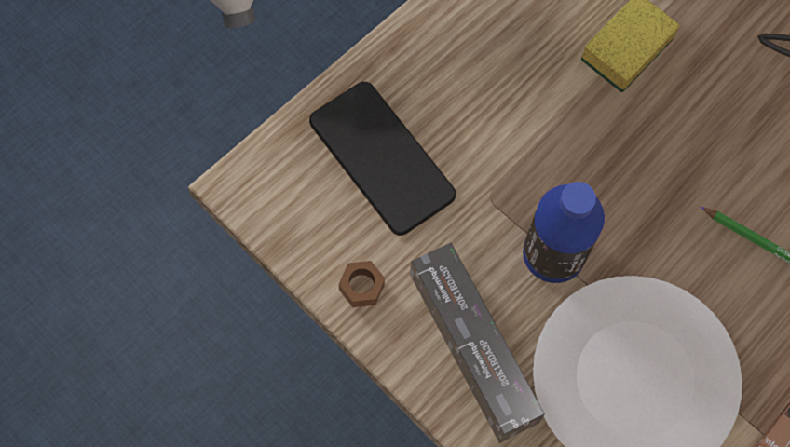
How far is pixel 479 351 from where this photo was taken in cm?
126.7

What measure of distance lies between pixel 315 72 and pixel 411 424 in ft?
2.035

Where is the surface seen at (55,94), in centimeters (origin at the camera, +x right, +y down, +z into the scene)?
(-56.5, -21.5, 229.6)

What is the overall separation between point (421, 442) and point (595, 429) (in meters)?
0.865

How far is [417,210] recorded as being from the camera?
4.419 ft

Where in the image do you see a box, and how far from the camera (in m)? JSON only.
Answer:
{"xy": [475, 343], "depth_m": 1.269}

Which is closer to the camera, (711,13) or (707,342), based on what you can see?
(707,342)

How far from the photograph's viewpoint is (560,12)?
1.437 m

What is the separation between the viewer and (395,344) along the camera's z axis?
1.309 metres

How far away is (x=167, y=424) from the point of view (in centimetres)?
211.3

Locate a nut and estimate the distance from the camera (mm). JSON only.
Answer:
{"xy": [363, 270], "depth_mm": 1317}

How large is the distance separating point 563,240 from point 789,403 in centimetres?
27.2

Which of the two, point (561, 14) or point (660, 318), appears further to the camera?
point (561, 14)

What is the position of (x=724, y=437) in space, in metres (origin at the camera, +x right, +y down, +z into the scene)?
(0.303, 0.197, 1.271)

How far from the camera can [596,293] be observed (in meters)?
1.316

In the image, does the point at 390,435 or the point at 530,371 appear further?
the point at 390,435

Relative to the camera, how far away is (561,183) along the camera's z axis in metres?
1.368

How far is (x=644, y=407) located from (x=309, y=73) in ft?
3.879

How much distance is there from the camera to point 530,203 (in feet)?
4.460
